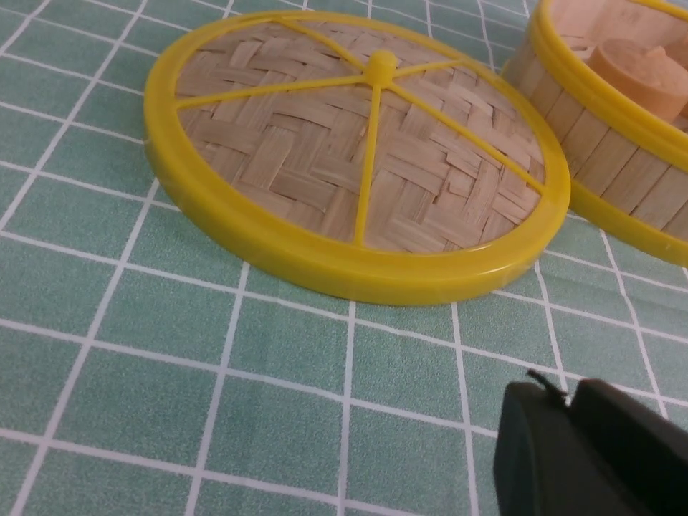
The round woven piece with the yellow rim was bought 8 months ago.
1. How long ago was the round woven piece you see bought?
8 months ago
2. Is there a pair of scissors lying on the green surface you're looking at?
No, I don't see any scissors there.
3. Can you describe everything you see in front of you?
A round woven lid with a yellow rim, yellow spokes and a small knob lies on a green surface marked with a grid of white lines. At the upper right is part of a round container with slatted sides and yellow bands, holding something light brown. A dark, blurry gripper shows at the lower right.
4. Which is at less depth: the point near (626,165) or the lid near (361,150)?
lid
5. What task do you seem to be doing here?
Possibly covering or uncovering a steamer-like container
